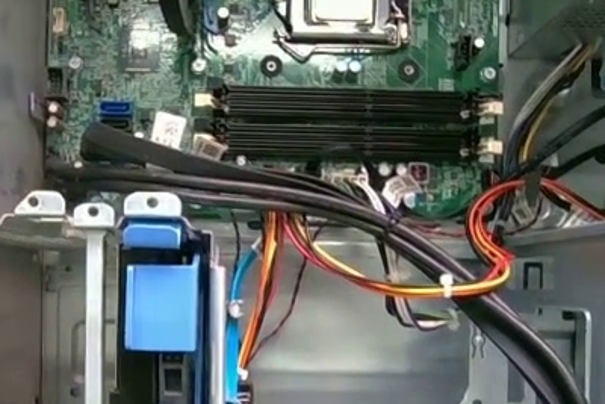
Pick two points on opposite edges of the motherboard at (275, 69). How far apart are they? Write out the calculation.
Actual size ≈ 24.1 cm
Endpoints: (49, 69), (498, 69)
Size in pixels = 498 - 49 = 449 px
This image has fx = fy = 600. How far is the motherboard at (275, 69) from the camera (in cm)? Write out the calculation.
Distance from the camera = focal length × actual size / size in pixels = 600 × 24.1 / 449 = 32.2 cm
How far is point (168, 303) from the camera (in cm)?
18.2
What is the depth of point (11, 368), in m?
0.28
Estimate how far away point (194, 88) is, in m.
0.32
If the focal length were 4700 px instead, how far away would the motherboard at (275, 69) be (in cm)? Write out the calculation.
Distance from the camera = focal length × actual size / size in pixels = 4700 × 24.1 / 449 = 252.3 cm
